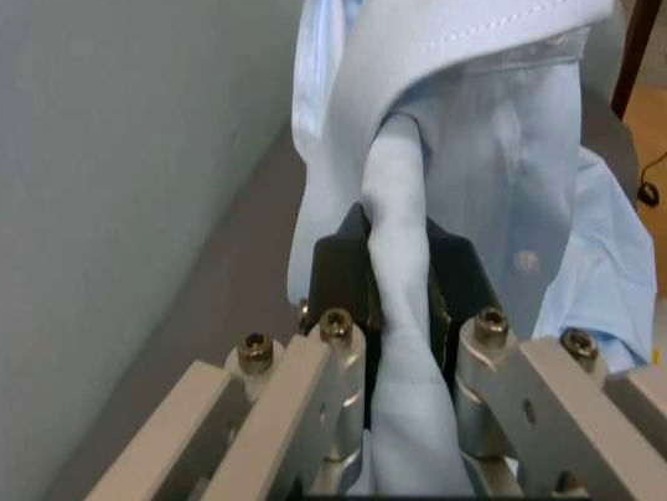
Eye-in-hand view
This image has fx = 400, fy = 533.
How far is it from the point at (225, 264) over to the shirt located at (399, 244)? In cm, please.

approx. 55.7 centimeters

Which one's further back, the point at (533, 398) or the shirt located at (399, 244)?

the shirt located at (399, 244)

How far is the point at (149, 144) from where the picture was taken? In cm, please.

approx. 53.9 centimeters

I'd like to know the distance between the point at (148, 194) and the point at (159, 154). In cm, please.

approx. 4.3 centimeters

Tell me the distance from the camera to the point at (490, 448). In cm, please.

approx. 9.7 centimeters

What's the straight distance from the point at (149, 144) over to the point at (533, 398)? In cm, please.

approx. 55.6 centimeters

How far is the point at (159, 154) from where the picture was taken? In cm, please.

approx. 55.4 centimeters

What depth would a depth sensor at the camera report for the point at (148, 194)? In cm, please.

approx. 55.0 centimeters

